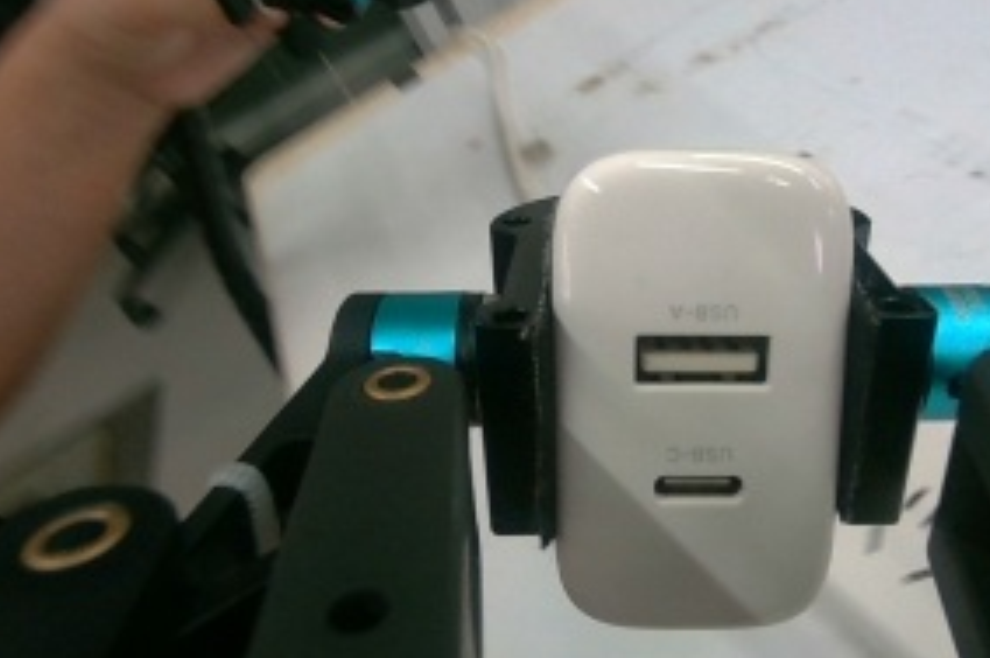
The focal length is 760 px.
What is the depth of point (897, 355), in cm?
8.6
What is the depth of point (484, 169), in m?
0.45
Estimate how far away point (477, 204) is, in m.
0.42
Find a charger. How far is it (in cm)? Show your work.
Location: (701, 390)
Opposite edges: (694, 629), (705, 156)
Size in pixels = sqrt((705 - 694)**2 + (629 - 156)**2) = 473 px
Physical size ~ 5.9 cm
Distance from the camera = focal length * physical size / size in pixels = 760 * 5.9 / 473 = 9.5 cm
